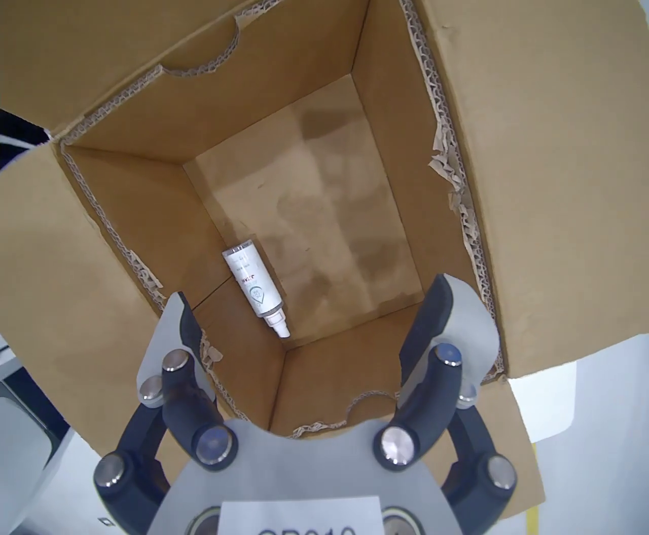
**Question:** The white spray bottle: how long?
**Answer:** approx. 140 mm

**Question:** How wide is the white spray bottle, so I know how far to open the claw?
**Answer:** approx. 38 mm

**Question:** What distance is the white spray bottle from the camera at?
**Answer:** approx. 304 mm

